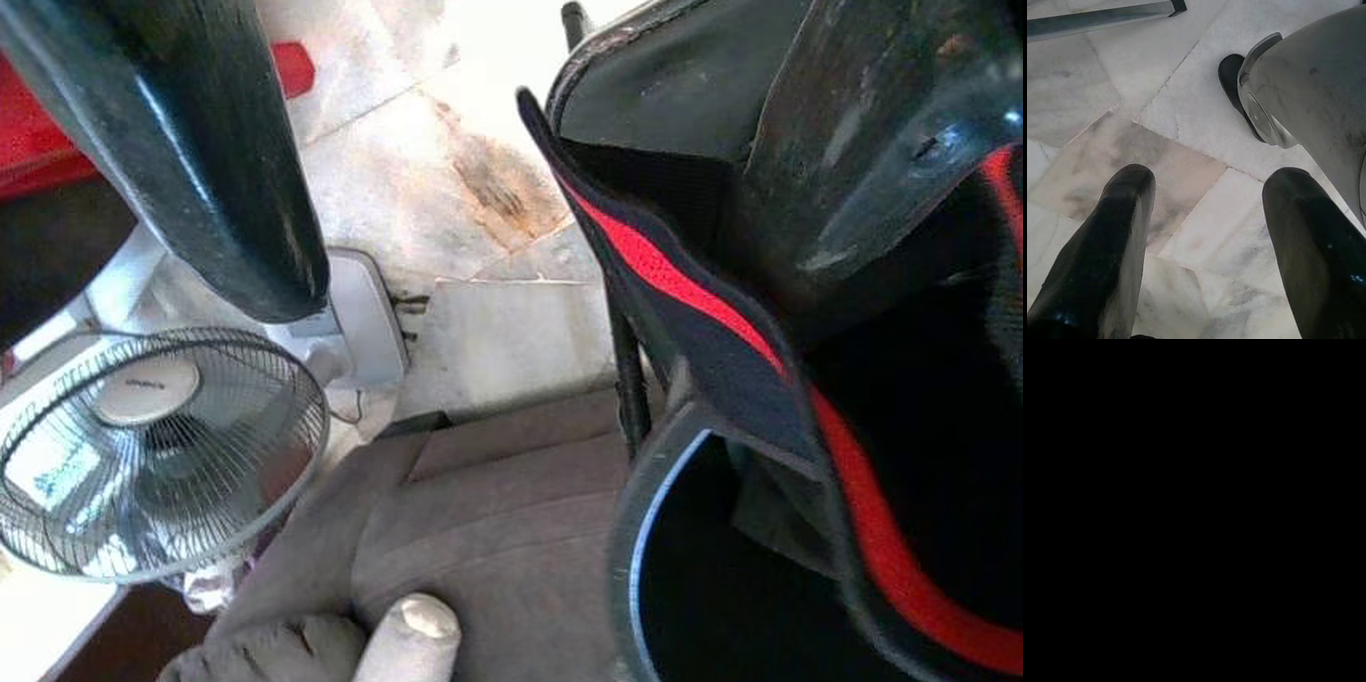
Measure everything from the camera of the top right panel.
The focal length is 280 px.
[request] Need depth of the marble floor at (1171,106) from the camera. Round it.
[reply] 59 cm.
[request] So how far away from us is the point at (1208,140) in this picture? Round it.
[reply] 61 cm, roughly.
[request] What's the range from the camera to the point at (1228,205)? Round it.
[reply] The point at (1228,205) sits about 65 cm away.
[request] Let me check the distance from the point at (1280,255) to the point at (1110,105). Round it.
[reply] Somewhere around 56 cm.
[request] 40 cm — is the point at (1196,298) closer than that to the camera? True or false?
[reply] false
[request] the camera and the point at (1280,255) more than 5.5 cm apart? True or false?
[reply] true
